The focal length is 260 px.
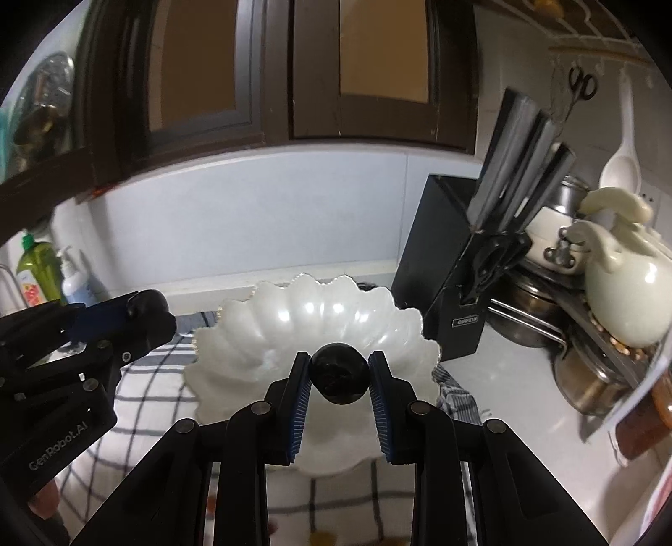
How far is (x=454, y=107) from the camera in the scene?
1.204ft

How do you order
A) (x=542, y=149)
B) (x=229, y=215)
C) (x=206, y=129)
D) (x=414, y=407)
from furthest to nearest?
(x=206, y=129), (x=229, y=215), (x=542, y=149), (x=414, y=407)

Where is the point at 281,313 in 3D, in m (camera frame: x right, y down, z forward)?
(-0.086, 0.036, 0.372)

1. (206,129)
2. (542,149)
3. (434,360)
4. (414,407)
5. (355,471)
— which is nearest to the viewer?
(414,407)

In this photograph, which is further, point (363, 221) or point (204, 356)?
point (363, 221)

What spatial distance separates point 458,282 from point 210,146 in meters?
0.472

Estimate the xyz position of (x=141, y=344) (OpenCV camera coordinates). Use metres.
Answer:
(-0.094, 0.026, 0.094)

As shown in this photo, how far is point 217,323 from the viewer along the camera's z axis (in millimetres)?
309

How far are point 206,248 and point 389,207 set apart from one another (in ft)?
1.000

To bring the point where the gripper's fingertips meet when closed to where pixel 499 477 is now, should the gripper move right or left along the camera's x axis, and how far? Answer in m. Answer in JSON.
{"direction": "right", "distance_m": 0.040}

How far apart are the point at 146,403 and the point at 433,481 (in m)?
0.369

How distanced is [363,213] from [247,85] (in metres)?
0.341

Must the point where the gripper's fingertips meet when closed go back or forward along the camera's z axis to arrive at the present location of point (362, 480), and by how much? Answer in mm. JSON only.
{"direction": "forward", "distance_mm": 76}

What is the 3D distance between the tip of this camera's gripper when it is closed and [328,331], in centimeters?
24.4

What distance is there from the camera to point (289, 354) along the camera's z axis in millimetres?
339

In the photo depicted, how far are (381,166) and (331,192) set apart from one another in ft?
0.287

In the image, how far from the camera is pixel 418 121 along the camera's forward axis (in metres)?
0.380

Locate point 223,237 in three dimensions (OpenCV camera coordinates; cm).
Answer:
(-18.4, -8.0, 37.5)

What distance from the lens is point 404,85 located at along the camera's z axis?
0.353 meters

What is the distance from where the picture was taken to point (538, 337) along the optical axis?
32.7 cm

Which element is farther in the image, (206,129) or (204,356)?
(206,129)

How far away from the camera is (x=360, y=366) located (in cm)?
10.7

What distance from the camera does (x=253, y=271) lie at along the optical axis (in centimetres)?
42.0

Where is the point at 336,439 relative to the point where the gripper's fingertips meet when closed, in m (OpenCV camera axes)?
(-0.005, 0.120, 0.109)

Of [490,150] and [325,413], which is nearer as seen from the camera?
[490,150]

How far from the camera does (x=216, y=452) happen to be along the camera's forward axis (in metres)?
0.062

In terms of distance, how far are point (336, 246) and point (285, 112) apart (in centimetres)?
24.3
